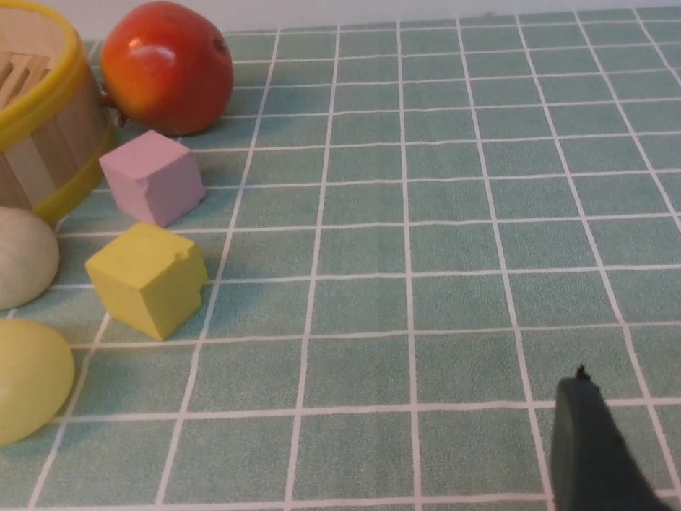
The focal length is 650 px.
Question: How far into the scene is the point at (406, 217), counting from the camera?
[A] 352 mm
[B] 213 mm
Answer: A

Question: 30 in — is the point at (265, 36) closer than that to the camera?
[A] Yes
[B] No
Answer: A

